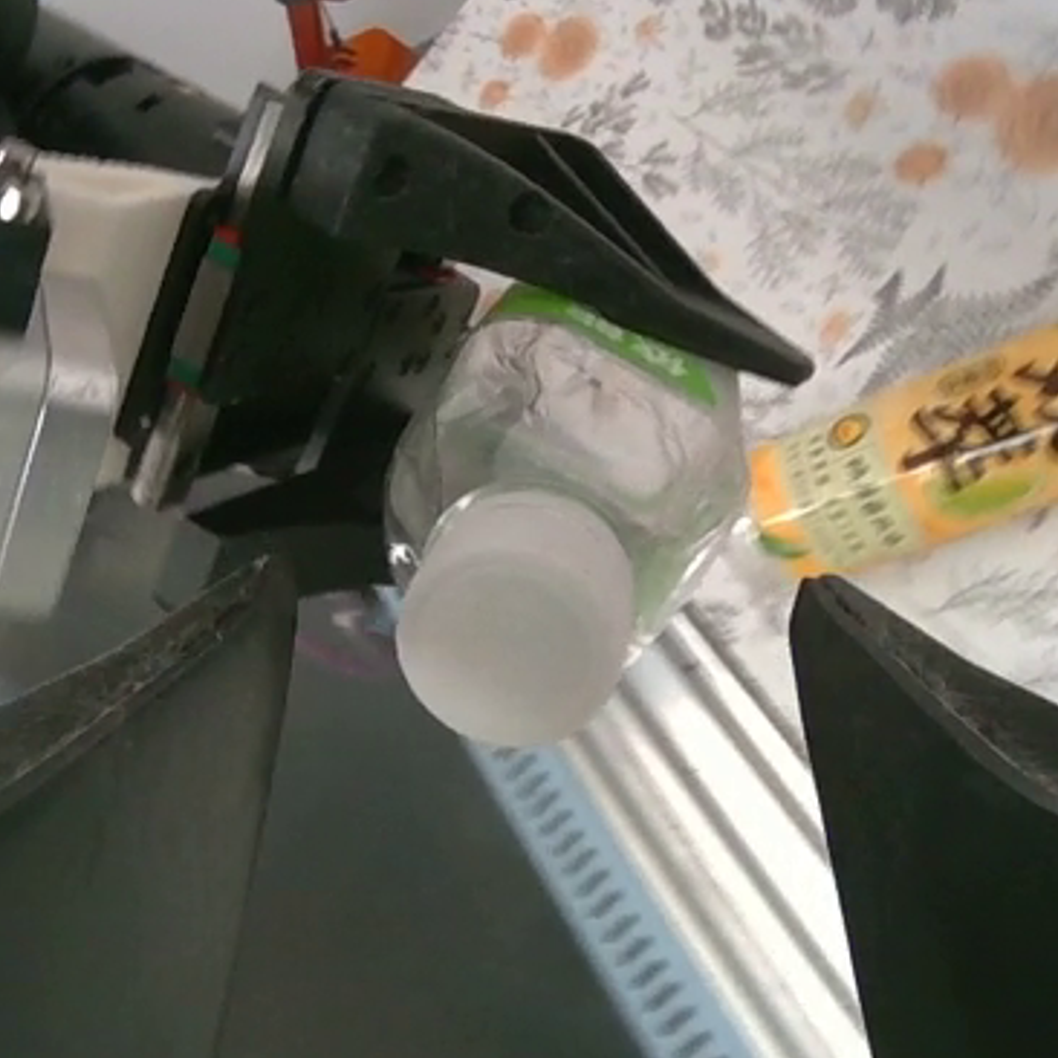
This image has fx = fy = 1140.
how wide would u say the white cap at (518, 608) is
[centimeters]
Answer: It measures about 3.1 centimeters.
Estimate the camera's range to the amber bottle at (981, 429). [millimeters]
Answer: It's 394 millimeters away.
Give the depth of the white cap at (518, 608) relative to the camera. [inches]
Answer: I'd say 6.1 inches.
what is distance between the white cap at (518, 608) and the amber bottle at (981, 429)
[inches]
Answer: Just about 11.3 inches.
